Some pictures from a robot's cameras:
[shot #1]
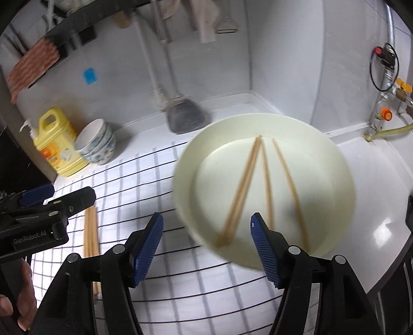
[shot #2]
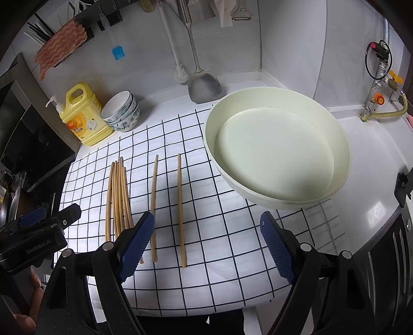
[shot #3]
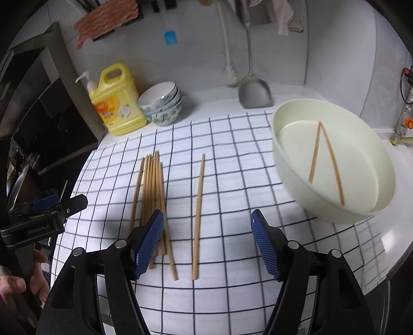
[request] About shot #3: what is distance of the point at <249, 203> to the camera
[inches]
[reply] Relative to the camera, the point at <249, 203> sits at a depth of 9.8 inches.
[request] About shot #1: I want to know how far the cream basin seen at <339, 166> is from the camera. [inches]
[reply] The camera is separated from the cream basin seen at <339, 166> by 8.8 inches.
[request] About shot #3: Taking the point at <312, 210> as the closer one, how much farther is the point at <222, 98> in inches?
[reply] The depth of the point at <222, 98> minus the depth of the point at <312, 210> comes out to 10.5 inches.
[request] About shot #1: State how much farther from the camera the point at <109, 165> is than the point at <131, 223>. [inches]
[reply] The point at <109, 165> sits deeper in the scene than the point at <131, 223>, by 3.8 inches.
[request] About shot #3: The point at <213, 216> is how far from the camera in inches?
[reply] As far as I can tell, the point at <213, 216> is 9.7 inches from the camera.
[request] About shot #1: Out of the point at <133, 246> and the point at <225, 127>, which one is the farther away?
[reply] Of the point at <133, 246> and the point at <225, 127>, the one sitting further away is the point at <225, 127>.
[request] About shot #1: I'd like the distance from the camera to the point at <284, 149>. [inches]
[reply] As far as I can tell, the point at <284, 149> is 12.4 inches from the camera.
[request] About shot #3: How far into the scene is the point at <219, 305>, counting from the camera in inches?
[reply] The range from the camera to the point at <219, 305> is 6.3 inches.
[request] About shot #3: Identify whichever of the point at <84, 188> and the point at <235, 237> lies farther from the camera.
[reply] Of the point at <84, 188> and the point at <235, 237>, the more remote from the camera is the point at <84, 188>.
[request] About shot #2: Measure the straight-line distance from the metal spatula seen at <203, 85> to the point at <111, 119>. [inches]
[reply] The actual distance between the metal spatula seen at <203, 85> and the point at <111, 119> is close to 10.8 inches.
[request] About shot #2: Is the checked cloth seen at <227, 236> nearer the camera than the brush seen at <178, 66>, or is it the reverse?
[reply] In the comparison between the checked cloth seen at <227, 236> and the brush seen at <178, 66>, the closer to the camera is the checked cloth.
